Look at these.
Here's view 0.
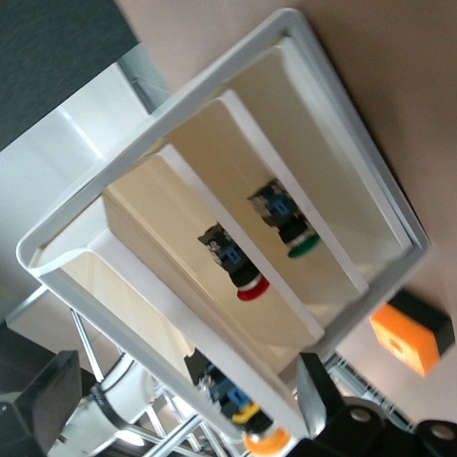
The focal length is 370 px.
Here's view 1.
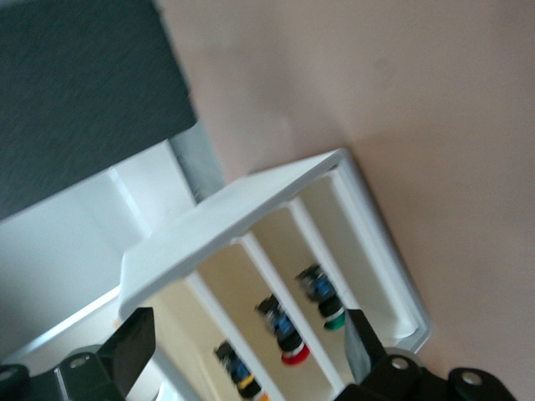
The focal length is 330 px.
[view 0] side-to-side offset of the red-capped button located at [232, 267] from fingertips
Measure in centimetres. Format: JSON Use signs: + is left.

{"left_cm": -3.0}

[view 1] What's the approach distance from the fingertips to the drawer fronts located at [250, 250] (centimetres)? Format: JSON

{"answer_cm": 16.9}

